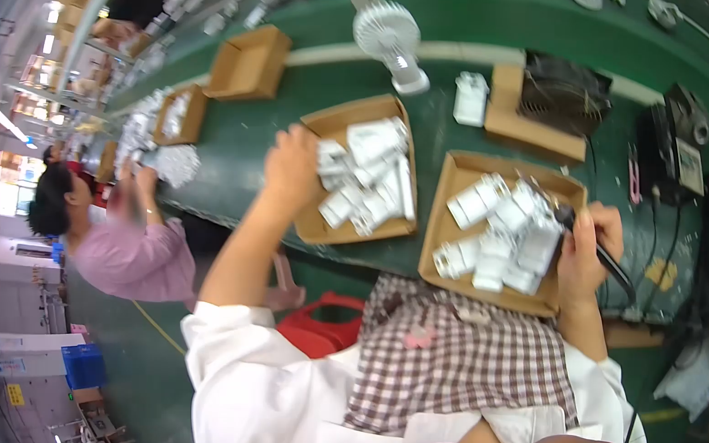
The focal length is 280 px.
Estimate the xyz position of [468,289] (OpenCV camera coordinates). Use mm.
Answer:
(167, 100, 379)

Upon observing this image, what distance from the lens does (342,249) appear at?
49.5 centimetres

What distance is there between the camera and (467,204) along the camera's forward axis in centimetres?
40.3

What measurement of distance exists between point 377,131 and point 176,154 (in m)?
0.656

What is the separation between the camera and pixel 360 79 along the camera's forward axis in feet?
1.917

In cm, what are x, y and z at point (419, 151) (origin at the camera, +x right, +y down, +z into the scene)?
(10.9, -11.7, 45.2)

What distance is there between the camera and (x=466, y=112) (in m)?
0.412

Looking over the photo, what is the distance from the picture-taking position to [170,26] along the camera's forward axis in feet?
4.061

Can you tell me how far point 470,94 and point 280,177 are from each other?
1.120 ft

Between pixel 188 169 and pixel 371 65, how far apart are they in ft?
1.893

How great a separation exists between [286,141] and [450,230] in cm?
28.5

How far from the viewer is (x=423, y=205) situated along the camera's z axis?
17.11 inches

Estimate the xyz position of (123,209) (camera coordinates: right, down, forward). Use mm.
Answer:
(-755, -38, 688)

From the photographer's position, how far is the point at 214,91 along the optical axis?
0.603m

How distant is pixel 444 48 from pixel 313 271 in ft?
3.747

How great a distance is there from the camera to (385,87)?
595 millimetres

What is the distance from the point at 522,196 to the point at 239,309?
41.6cm

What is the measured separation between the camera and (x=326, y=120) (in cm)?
46.4
